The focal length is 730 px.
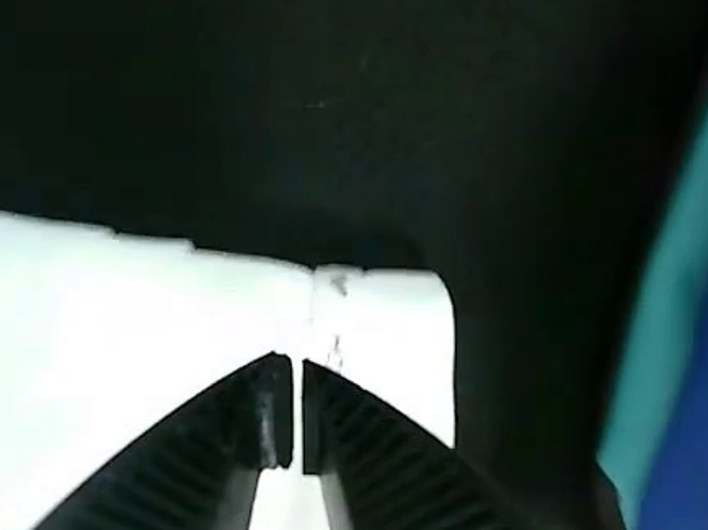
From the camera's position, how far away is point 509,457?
0.177m

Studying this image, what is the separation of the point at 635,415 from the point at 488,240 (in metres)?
0.050

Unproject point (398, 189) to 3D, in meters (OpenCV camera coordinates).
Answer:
(0.010, -0.017, 0.167)

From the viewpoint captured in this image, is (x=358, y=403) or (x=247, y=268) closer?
(x=358, y=403)

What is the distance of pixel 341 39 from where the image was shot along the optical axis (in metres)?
0.162

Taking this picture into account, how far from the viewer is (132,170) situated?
164mm

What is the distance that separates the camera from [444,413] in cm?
17.3

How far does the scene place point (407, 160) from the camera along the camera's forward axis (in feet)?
0.546

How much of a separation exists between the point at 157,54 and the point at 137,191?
30 millimetres

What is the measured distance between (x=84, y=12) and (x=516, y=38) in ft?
0.310

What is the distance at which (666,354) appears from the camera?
0.524ft

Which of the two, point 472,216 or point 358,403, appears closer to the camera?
point 358,403

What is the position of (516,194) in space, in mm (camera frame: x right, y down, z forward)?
(37, -16, 169)

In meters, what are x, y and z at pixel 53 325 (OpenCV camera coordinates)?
(-0.065, 0.013, 0.159)

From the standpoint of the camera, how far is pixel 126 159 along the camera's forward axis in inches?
6.45

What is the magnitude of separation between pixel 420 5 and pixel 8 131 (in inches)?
3.72

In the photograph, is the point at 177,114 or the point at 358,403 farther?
the point at 177,114

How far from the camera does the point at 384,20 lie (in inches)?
6.40

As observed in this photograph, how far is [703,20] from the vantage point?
16.7 centimetres

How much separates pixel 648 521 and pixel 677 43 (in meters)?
0.104
